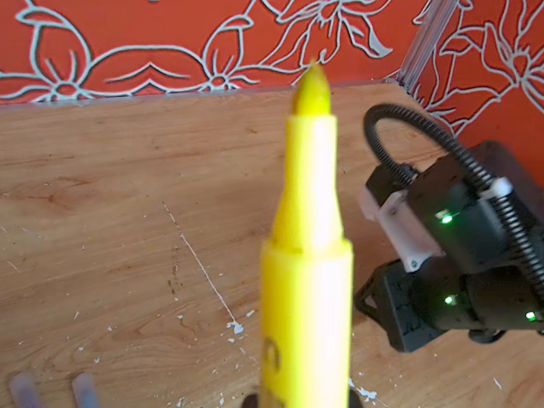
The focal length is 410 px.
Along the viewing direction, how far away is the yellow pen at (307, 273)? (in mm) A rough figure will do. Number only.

61

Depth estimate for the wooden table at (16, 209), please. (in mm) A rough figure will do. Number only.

450

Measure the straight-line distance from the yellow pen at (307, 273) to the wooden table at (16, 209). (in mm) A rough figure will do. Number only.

477

